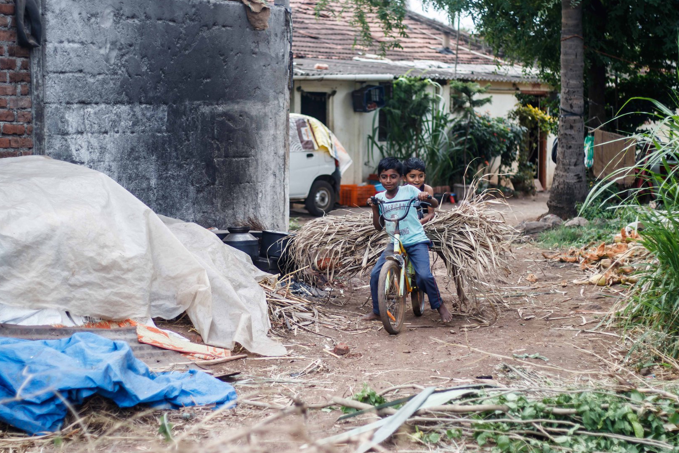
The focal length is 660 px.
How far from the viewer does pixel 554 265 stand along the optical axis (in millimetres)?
7479

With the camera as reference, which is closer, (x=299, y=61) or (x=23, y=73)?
(x=23, y=73)

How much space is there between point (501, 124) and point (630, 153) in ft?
18.6

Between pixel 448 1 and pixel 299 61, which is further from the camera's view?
pixel 299 61

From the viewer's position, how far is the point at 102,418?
123 inches

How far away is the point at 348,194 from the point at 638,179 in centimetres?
532

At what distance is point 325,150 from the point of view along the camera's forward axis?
1195cm

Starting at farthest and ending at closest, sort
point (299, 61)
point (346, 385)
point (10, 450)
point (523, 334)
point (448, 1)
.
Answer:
point (299, 61)
point (448, 1)
point (523, 334)
point (346, 385)
point (10, 450)

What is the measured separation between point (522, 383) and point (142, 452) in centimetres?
203

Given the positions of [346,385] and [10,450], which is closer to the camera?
[10,450]

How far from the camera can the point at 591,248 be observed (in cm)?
741

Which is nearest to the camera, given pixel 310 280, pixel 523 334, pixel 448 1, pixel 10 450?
pixel 10 450

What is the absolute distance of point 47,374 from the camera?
3.14 meters

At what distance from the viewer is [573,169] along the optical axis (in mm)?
9582

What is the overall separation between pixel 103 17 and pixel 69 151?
1.13m

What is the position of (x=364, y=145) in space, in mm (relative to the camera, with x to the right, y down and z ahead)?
(536, -1771, 14434)

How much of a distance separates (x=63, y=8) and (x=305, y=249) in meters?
2.72

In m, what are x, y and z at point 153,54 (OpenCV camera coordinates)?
(-1.57, -1.46, 5.64)

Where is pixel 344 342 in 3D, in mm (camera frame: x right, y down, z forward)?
(39, 852, 4879)

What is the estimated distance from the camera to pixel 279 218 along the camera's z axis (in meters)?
6.59

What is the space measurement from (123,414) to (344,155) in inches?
373

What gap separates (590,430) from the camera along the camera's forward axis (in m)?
2.95

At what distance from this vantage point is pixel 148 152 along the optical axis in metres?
5.68
